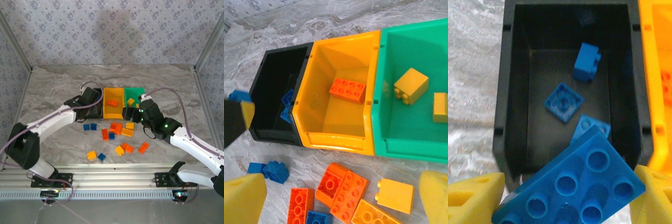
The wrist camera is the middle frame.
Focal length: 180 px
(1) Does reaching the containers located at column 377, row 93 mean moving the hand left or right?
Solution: right
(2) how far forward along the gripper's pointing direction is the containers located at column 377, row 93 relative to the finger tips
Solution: 5.8 inches
